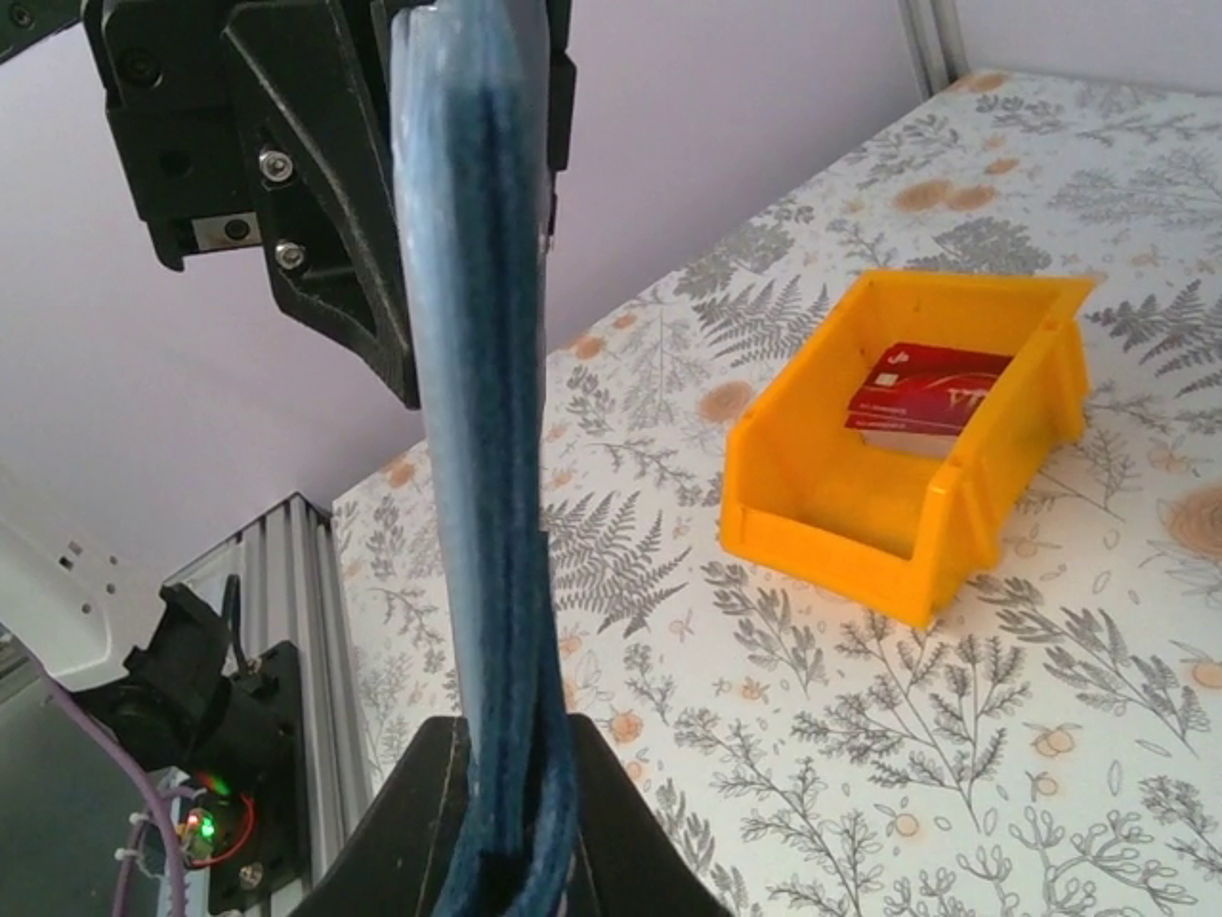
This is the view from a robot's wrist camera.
Teleop here, how wide is the orange bin seen at (871, 520) so I can set the jaws, in centimetres? Leave out the unit. -> 13.0
The orange bin seen at (871, 520) — real length, in centimetres? Leave out the unit. -> 18.5
How far is the red credit card seen at (928, 383) from the orange bin seen at (871, 520), in centimetres? Leave out the unit. -> 8.3
What is the depth value of the red credit card seen at (928, 383), in centimetres? Leave out the unit. -> 45.3
